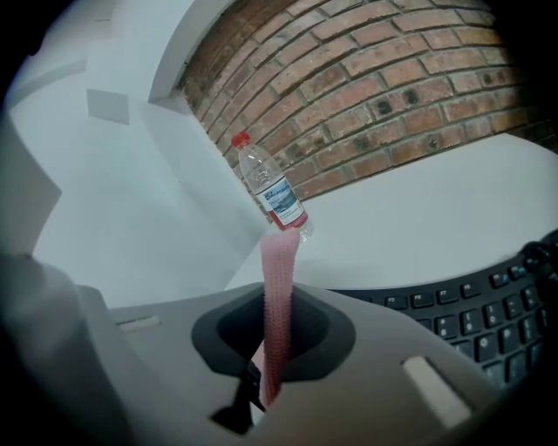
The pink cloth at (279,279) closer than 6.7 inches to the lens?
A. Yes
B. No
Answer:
A
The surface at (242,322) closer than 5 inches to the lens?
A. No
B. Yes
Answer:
B
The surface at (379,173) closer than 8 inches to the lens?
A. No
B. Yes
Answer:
A
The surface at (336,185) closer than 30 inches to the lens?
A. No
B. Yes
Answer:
B
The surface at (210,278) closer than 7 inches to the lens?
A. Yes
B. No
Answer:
B
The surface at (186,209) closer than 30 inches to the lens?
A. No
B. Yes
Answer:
B
